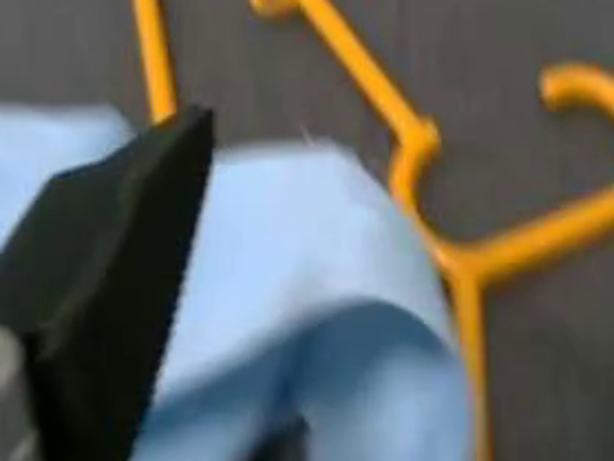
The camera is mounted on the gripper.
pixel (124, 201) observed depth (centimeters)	10
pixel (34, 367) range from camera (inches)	3
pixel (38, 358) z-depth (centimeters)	8
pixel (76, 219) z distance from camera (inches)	4
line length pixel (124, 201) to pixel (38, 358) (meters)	0.02
